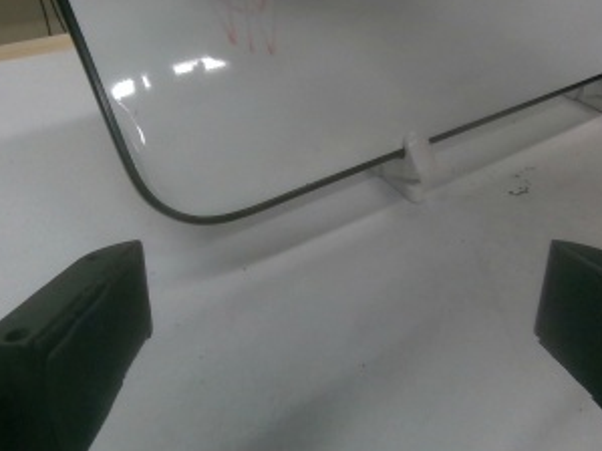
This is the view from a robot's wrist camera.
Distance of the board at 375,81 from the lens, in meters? about 0.199 meters
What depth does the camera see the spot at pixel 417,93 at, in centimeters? about 20.9 centimeters
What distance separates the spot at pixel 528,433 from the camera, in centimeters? about 14.2 centimeters
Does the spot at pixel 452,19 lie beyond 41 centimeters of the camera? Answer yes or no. no
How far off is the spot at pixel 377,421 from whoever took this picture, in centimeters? about 14.5 centimeters
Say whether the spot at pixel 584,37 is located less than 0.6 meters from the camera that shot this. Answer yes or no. yes
